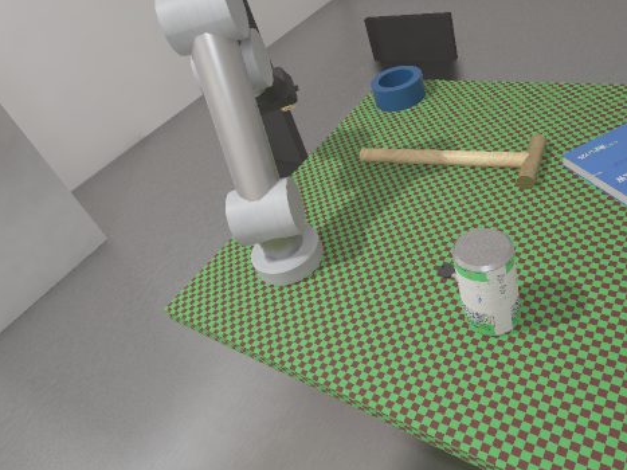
Comparing the point at (415,442) with the point at (278,285), the object at greater depth is the point at (415,442).
From where the picture was taken, the point at (279,263) is about seven hundred sixty-one millimetres away.
Comparing how far the hammer near (469,159) and the can near (488,281) are from the camera, the nearer is the can.
Between the point at (415,442) and the can near (488,281), the distance is seven hundred eighty-six millimetres.
The point at (277,210) has a depth from the camera of seven hundred millimetres.
The photo places the point at (242,226) at a depth of seven hundred fifteen millimetres.
The direct distance between the hammer near (469,159) and the point at (279,263) works out to three hundred fifty-eight millimetres.
Seen from the camera, the point at (533,176) lies at a depth of seven hundred forty-two millimetres.
